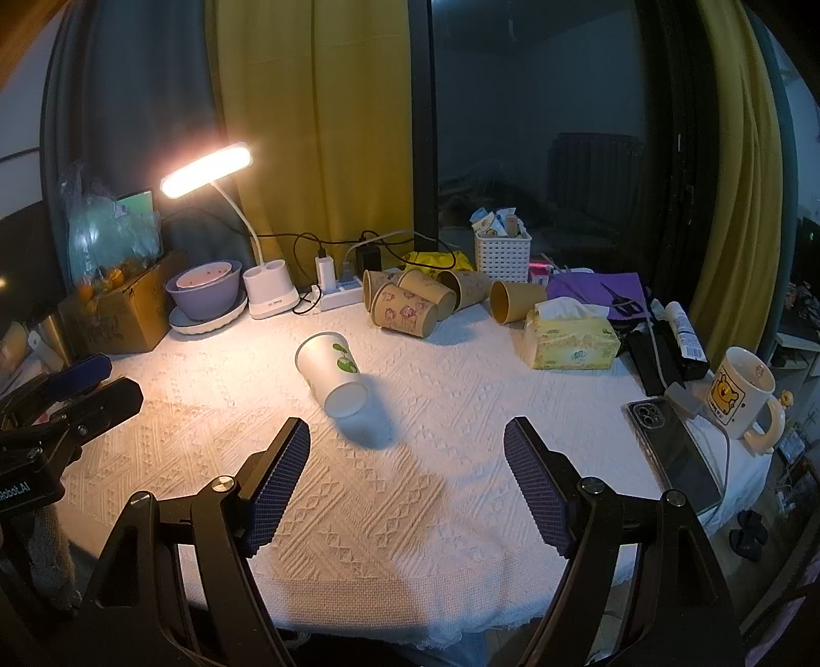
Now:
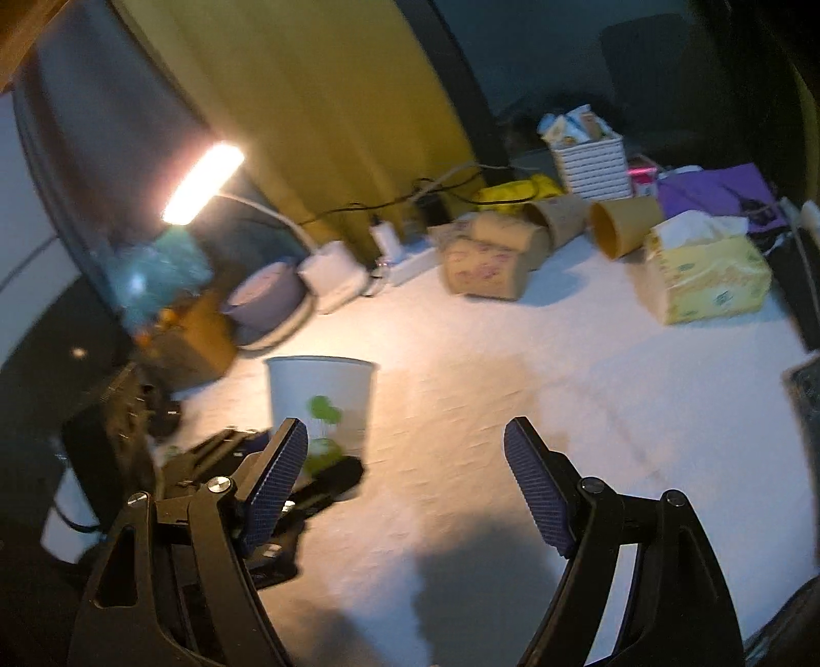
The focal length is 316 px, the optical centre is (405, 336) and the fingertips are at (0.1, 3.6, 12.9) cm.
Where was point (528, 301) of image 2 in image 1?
[432, 340]
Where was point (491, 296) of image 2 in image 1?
[404, 332]
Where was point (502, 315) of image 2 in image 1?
[412, 346]
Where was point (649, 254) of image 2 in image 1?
[528, 322]
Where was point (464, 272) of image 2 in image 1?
[391, 309]
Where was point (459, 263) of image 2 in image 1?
[388, 302]
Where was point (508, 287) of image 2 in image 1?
[420, 327]
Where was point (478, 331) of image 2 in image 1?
[393, 354]
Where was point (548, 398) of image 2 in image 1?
[442, 403]
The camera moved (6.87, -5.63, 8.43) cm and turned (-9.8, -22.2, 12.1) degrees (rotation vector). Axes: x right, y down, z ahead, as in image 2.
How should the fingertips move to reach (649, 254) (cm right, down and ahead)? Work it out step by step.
Match in image 1: (528, 322)
Lens distortion: too large to triangulate
Estimated depth ≈ 22.2 cm
Right of the camera ≈ 22.7 cm
Down from the camera ≈ -7.6 cm
Offset = (right, down, depth) - fingertips = (22.7, -7.6, 22.2) - (0.1, 3.6, 12.9) = (22.6, -11.2, 9.3) cm
Is that point where the fingertips would close? no
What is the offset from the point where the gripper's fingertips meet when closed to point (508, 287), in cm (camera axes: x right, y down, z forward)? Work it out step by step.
Match in image 1: (420, 327)
Lens distortion: too large to triangulate
Estimated depth ≈ 30.8 cm
Right of the camera ≈ 10.5 cm
Down from the camera ≈ -5.0 cm
Offset = (right, down, depth) - fingertips = (10.5, -5.0, 30.8) - (0.1, 3.6, 12.9) = (10.4, -8.6, 17.9) cm
Is that point where the fingertips would close? no
